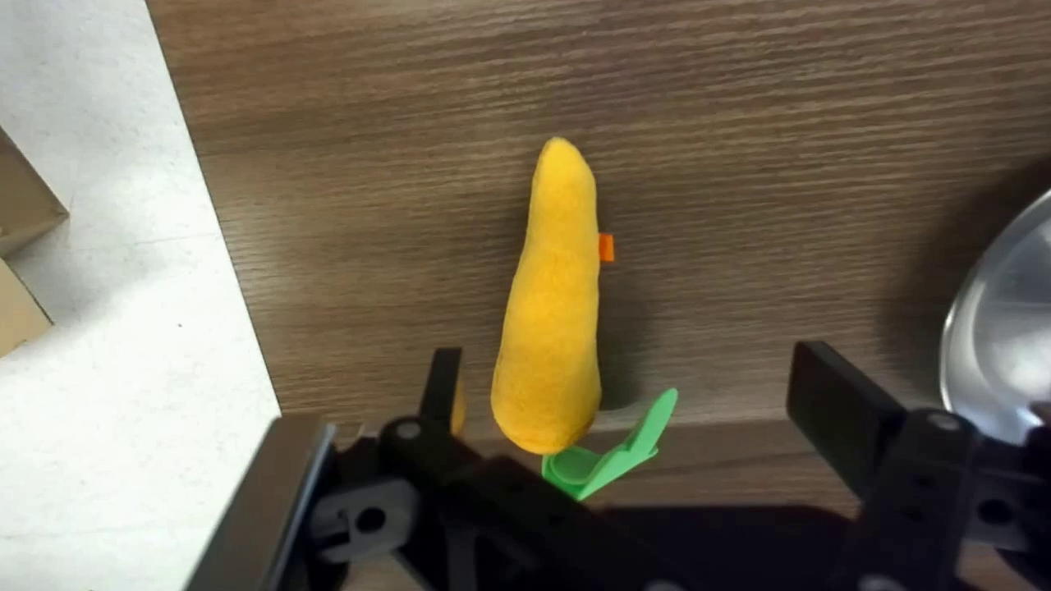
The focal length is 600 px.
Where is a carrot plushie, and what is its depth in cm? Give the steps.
Location: (553, 311)
Edge pixels: (534, 453), (588, 166)
Apparent size = sqrt((588 - 534)^2 + (453 - 166)^2) = 292 px
True size: about 9.7 cm
Depth = focal length * true size / apparent size = 600 * 9.7 / 292 = 19.9 cm
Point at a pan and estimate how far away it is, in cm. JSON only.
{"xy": [1005, 320], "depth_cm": 21.2}
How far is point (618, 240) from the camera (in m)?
0.229
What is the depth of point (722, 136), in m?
0.211
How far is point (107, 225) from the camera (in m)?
1.063
